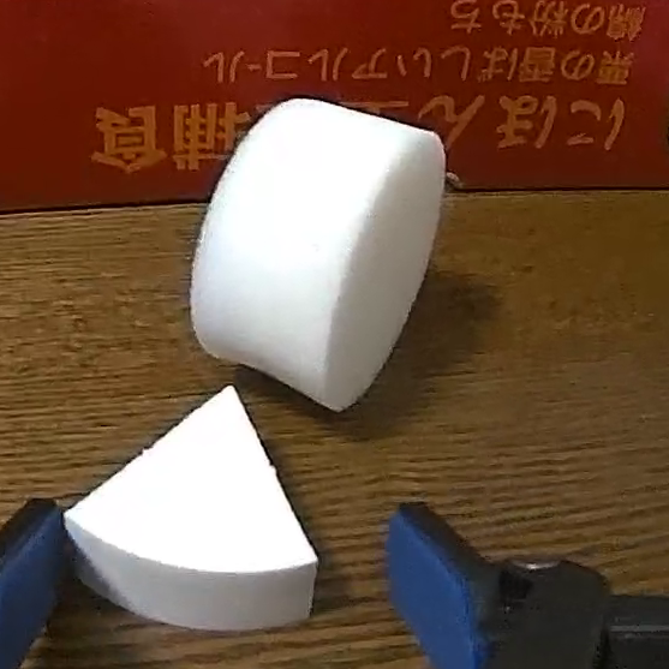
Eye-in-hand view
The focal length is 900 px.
If the camera image were flipped horizontally, on which side of the white wedge sponge at [195, 535] would the round white sponge at [315, 252] appear, right or left?
Left.
If a robot mixed up left and right and fetched what it thought was the right one of the white wedge sponge at [195, 535] and the round white sponge at [315, 252] in this image, which would it bring, the round white sponge at [315, 252] or the white wedge sponge at [195, 535]?
The white wedge sponge.
